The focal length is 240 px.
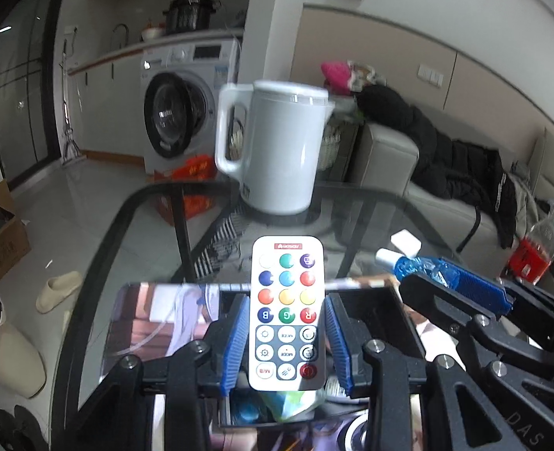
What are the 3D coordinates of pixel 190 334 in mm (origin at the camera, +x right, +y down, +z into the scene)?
(-96, 117, 231)

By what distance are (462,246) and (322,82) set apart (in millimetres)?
1267

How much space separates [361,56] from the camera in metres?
1.170

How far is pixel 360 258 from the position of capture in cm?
37.0

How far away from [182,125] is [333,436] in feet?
4.262

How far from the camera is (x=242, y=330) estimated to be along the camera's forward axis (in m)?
0.099

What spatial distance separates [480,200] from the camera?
2.715ft

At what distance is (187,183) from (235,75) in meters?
0.798

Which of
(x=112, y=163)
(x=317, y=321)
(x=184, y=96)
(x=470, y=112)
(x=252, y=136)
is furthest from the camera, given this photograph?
(x=112, y=163)

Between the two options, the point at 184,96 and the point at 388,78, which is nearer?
the point at 184,96

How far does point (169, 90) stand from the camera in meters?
1.025

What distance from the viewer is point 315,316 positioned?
4.61 inches

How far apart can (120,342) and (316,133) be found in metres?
0.418

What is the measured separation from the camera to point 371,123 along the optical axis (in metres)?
0.991

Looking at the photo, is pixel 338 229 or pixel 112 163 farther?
pixel 112 163

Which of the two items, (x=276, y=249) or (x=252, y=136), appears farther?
(x=252, y=136)

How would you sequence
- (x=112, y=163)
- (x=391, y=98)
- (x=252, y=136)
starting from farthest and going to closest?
(x=112, y=163) > (x=391, y=98) > (x=252, y=136)

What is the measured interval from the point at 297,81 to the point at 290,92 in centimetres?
130.8

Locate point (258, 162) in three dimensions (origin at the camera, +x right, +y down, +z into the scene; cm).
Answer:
(-3.3, -11.0, 40.7)

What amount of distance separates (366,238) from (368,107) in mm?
821

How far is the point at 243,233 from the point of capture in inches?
15.33

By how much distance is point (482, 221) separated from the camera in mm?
791

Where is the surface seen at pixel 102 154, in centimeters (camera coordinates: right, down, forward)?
(-149.6, -62.7, 158.6)
